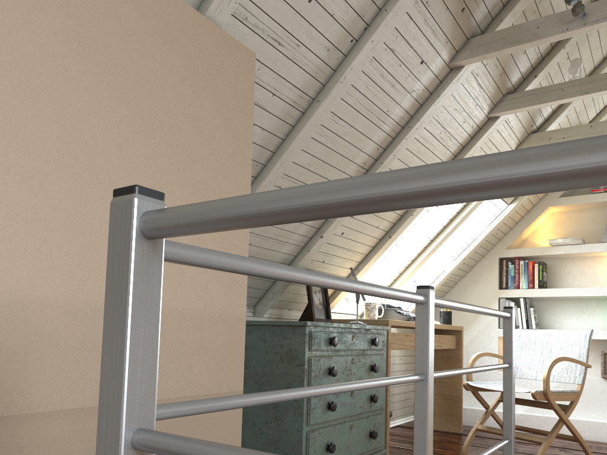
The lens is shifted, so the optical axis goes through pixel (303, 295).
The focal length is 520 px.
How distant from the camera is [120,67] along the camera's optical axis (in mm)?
1162

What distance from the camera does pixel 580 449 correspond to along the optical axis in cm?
344

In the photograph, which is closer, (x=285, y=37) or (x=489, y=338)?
(x=285, y=37)

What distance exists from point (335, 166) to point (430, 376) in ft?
4.56

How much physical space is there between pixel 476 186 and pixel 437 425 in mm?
3998

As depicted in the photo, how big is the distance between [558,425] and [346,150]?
1.89 m

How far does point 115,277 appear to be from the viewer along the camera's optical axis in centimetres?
41

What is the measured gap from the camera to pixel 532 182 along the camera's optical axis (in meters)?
0.25

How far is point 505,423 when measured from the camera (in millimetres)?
1755

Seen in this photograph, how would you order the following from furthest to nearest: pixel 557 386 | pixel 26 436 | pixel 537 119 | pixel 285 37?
pixel 557 386 > pixel 537 119 > pixel 285 37 > pixel 26 436

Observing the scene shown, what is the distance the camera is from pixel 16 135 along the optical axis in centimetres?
97

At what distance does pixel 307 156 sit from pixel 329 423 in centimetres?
116

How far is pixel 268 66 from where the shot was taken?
1699mm

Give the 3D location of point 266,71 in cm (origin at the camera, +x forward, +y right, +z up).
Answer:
(171, -12, 73)

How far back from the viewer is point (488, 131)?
2.77m

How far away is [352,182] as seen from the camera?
0.30 meters

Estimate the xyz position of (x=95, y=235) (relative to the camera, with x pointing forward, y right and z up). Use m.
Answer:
(1.10, -0.44, 0.13)

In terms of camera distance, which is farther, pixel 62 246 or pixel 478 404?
pixel 478 404

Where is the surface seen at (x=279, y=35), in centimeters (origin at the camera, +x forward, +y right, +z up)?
(164, -8, 81)

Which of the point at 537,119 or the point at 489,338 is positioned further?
the point at 489,338

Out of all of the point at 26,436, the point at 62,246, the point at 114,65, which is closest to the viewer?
the point at 26,436

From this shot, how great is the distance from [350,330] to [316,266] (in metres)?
0.50

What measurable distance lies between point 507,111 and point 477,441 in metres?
2.20
